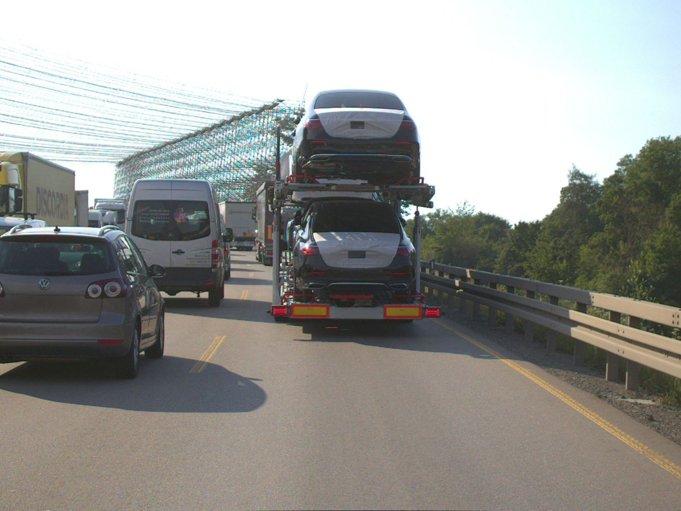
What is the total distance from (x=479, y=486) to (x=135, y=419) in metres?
3.95

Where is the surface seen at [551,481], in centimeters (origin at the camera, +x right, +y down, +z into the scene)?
(133, 141, 918)

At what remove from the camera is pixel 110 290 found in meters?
14.5

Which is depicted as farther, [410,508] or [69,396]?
[69,396]

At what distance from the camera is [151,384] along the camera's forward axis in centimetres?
1479

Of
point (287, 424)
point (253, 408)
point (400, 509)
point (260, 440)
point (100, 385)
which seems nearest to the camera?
point (400, 509)

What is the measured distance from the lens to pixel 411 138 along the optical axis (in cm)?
2079

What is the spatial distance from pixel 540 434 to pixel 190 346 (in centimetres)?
894

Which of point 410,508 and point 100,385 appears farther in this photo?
point 100,385

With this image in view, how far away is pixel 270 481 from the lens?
910 cm

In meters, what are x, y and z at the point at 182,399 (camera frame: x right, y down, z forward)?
(-1.45, 1.31, 13.43)

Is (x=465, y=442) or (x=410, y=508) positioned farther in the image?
(x=465, y=442)

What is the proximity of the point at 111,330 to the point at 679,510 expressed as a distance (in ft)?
24.9

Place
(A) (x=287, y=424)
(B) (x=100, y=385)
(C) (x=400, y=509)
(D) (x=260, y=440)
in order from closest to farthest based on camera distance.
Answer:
(C) (x=400, y=509) → (D) (x=260, y=440) → (A) (x=287, y=424) → (B) (x=100, y=385)

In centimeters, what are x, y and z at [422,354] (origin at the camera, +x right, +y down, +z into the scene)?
(106, 127, 1890)

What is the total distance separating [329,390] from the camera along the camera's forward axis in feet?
47.5

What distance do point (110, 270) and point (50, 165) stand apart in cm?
3557

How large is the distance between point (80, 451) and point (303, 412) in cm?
276

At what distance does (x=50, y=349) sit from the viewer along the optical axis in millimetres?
14423

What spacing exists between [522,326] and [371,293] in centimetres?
277

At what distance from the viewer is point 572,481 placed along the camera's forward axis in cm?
915

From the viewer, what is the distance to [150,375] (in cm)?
1566

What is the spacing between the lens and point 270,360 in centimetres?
1768
